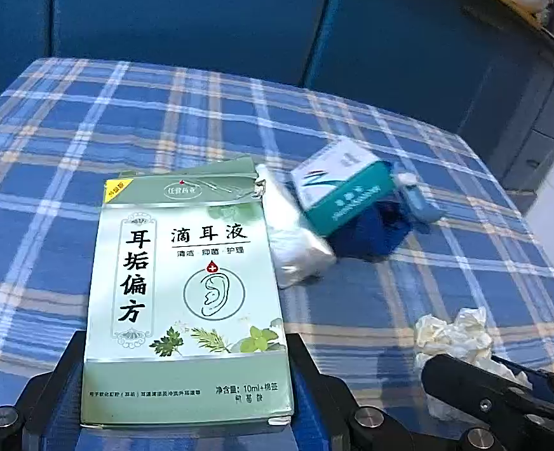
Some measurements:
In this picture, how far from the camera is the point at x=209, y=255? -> 0.12 m
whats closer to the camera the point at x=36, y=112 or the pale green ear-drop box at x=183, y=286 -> the pale green ear-drop box at x=183, y=286
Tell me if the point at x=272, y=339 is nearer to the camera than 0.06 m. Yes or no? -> no
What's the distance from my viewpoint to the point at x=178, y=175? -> 0.14 m
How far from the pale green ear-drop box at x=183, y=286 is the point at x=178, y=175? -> 0.05 m
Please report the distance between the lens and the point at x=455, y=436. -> 0.18 m
